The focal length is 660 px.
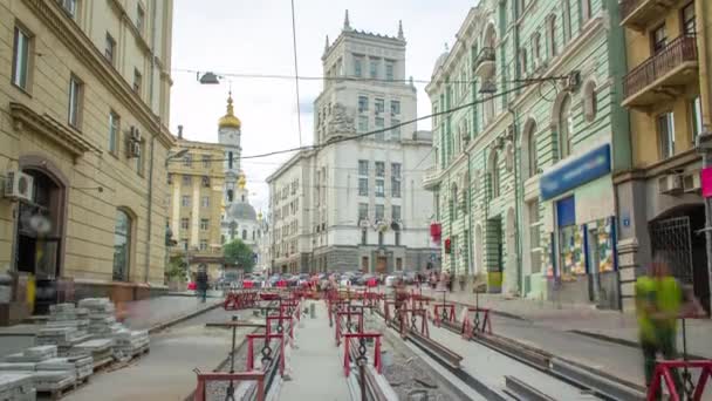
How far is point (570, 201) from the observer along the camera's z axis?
26359 millimetres

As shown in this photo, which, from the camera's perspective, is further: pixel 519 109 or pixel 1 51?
pixel 519 109

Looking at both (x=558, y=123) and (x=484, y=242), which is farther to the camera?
(x=484, y=242)

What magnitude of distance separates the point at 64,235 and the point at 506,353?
501 inches

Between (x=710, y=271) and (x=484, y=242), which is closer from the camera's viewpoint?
(x=710, y=271)

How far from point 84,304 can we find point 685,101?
55.1 feet

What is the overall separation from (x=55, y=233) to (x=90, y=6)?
7619 millimetres

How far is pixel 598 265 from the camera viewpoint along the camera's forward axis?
76.9 feet

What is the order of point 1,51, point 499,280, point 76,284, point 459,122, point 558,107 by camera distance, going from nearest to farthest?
point 1,51, point 76,284, point 558,107, point 499,280, point 459,122

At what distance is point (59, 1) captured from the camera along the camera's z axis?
59.2ft

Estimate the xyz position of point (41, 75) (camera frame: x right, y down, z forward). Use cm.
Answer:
(-812, -322, 1700)

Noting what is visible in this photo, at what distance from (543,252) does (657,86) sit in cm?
1121

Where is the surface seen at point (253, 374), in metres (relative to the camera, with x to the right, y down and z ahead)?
(-1.01, 1.71, 6.47)

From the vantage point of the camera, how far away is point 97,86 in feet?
70.8

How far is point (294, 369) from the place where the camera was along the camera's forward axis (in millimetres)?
11203

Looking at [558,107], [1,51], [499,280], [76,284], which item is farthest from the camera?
[499,280]

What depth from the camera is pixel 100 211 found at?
2186 centimetres

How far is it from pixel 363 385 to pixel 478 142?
3431 centimetres

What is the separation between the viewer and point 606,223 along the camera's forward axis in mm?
22750

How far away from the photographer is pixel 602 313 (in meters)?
20.8

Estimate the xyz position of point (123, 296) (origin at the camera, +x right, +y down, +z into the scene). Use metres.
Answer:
(-8.48, 3.48, 24.02)

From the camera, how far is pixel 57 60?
18016 millimetres

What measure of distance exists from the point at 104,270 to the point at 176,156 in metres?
12.9
